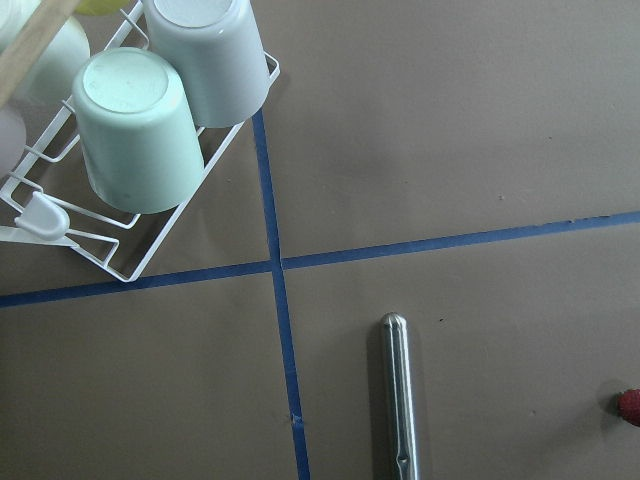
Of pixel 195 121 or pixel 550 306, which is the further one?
pixel 550 306

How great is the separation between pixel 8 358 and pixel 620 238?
54.0 cm

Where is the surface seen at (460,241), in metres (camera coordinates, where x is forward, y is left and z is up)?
(0.410, -0.123, 0.001)

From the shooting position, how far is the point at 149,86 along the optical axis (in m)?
0.25

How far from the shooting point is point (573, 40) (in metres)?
0.42

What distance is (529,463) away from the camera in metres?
0.40

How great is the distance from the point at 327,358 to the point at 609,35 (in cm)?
38.9

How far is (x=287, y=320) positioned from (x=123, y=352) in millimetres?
140

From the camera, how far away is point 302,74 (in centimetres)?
40.9

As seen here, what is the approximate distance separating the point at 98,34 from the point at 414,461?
1.478 feet

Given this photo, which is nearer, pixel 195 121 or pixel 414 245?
pixel 195 121

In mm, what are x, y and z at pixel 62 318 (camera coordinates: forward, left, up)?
(391, 217, -64)

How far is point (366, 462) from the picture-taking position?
397mm

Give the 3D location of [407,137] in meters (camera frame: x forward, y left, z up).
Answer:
(0.411, -0.077, 0.093)

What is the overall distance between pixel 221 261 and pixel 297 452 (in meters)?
0.17

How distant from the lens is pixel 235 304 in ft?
1.31

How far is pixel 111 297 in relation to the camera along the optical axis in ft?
1.29

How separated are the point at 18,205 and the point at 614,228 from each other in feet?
1.70

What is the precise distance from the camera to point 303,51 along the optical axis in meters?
0.41

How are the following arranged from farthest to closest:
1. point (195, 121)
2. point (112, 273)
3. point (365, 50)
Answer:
1. point (365, 50)
2. point (112, 273)
3. point (195, 121)

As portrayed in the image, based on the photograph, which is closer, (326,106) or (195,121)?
(195,121)

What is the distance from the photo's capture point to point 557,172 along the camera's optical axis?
41.6 cm

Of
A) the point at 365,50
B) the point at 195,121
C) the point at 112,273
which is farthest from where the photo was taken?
the point at 365,50
